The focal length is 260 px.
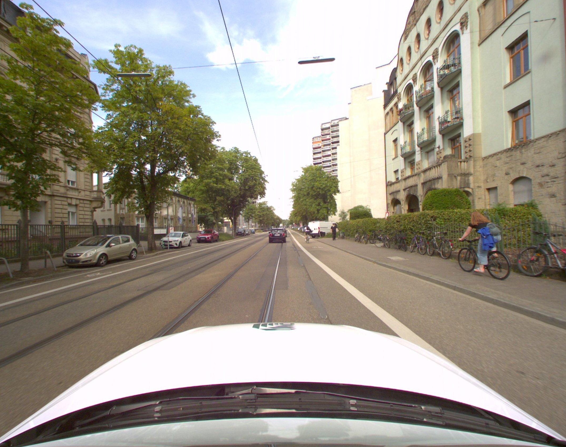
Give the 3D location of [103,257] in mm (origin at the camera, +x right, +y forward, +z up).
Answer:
(-8648, 11880, -1613)

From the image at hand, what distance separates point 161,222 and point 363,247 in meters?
33.5

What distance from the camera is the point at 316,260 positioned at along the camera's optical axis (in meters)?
11.7

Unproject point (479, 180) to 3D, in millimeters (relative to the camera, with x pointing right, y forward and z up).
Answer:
(11952, 16420, 2559)

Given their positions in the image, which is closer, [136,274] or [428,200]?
[136,274]

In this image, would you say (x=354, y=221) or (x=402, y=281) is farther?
(x=354, y=221)

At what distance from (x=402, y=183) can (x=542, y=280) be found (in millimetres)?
17832

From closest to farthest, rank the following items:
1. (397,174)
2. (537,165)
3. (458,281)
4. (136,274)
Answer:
1. (458,281)
2. (136,274)
3. (537,165)
4. (397,174)

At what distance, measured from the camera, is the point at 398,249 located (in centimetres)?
1412

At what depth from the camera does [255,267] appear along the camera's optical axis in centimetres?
1005

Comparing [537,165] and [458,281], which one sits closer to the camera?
[458,281]

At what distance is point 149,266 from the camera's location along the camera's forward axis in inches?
435

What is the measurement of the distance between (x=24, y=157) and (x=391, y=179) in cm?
3071

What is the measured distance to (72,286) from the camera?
7.31m

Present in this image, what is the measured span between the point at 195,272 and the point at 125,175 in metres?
12.1

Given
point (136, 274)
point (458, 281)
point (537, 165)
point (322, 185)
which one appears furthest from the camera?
point (322, 185)

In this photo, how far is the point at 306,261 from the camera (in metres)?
11.4

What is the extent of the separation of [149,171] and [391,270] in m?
15.3

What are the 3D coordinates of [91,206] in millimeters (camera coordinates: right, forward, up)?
(-19397, 24991, 1643)

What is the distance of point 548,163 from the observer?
12584 mm

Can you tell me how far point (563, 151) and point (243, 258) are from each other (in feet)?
49.6

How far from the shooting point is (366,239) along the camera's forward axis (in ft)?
65.7

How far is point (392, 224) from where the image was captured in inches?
604
